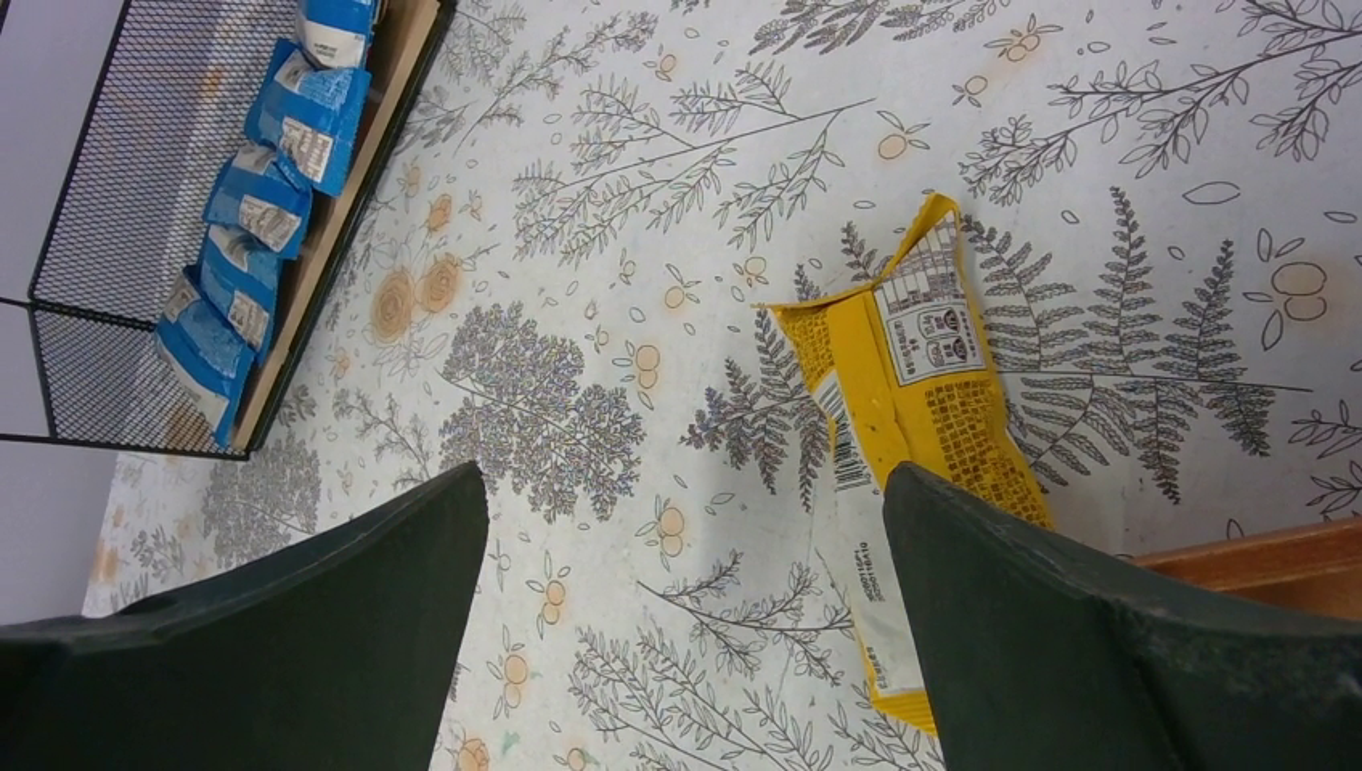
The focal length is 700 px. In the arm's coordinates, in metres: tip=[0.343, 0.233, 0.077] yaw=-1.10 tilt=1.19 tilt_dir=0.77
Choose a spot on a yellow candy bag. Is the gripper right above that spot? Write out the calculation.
Yellow candy bag: pixel (892, 346)
Where the gripper would land: (828, 496)
Error right in the picture ≈ 0.033 m
Error up in the picture ≈ 0.034 m
Picture right, in the arm's axes = (cos(yaw), sin(yaw)) = (cos(-1.10), sin(-1.10)) = (0.454, -0.891)
Picture up, in the arm's axes = (-sin(yaw), cos(yaw)) = (0.891, 0.454)
Move = error right × picture right + error up × picture up = 0.033 × (0.454, -0.891) + 0.034 × (0.891, 0.454) = (0.045, -0.014) m
New position = tip + move = (0.343, 0.233) + (0.045, -0.014) = (0.388, 0.219) m
Distance to move = √(0.045² + (-0.014)²) = 0.047 m
Lined up (within 0.02 m)? 0.047 ≥ 0.02, so no
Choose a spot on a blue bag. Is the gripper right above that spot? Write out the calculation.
Blue bag: pixel (262, 193)
Where the gripper would land: (828, 496)
Error right in the picture ≈ -0.305 m
Error up in the picture ≈ 0.175 m
Picture right, in the arm's axes = (cos(yaw), sin(yaw)) = (cos(-1.10), sin(-1.10)) = (0.454, -0.891)
Picture up, in the arm's axes = (-sin(yaw), cos(yaw)) = (0.891, 0.454)
Move = error right × picture right + error up × picture up = -0.305 × (0.454, -0.891) + 0.175 × (0.891, 0.454) = (0.017, 0.351) m
New position = tip + move = (0.343, 0.233) + (0.017, 0.351) = (0.360, 0.584) m
Distance to move = √(0.017² + 0.351²) = 0.351 m
Lined up (within 0.02 m)? 0.351 ≥ 0.02, so no
